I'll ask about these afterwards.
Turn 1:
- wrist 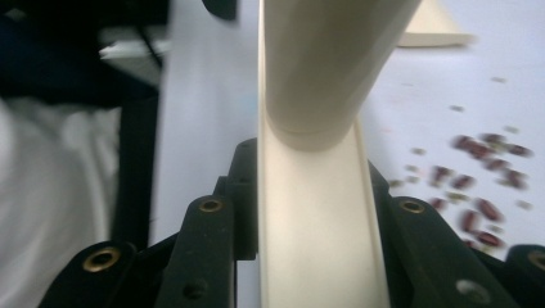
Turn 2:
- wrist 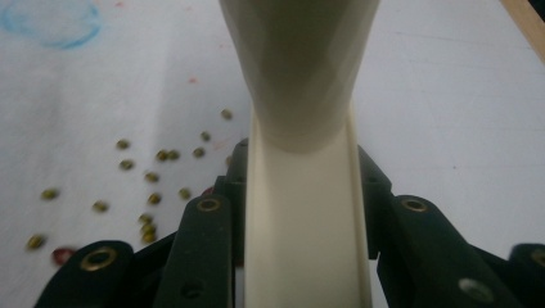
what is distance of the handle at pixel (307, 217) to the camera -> The camera sees the handle at pixel (307, 217) at a depth of 73 millimetres.
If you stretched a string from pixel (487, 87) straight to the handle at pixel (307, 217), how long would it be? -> The straight-line distance between pixel (487, 87) and the handle at pixel (307, 217) is 233 millimetres.
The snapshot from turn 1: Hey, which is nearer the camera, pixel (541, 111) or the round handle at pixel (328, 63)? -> From the camera's viewpoint, the closer of pixel (541, 111) and the round handle at pixel (328, 63) is the round handle at pixel (328, 63).
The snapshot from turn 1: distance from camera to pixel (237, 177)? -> Relative to the camera, pixel (237, 177) sits at a depth of 86 millimetres.
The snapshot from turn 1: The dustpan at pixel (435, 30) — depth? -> The z-distance from the camera to the dustpan at pixel (435, 30) is 302 millimetres.
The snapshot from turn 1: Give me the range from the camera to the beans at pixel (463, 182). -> As far as I can tell, the beans at pixel (463, 182) are 208 millimetres from the camera.
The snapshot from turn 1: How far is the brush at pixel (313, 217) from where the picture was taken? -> Seen from the camera, the brush at pixel (313, 217) lies at a depth of 74 millimetres.
